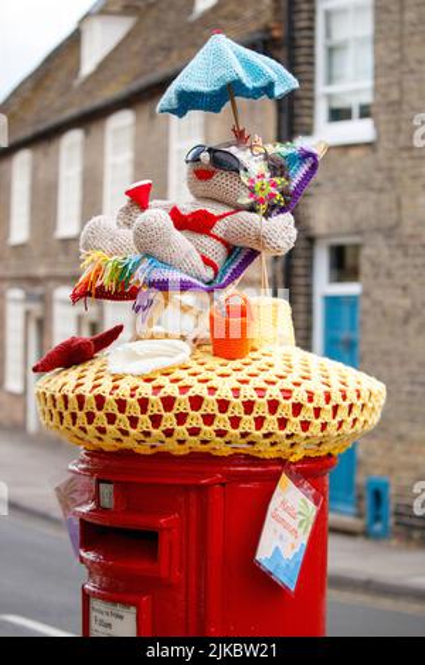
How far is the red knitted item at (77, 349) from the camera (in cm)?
340.2
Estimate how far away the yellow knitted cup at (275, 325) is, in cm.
343.2
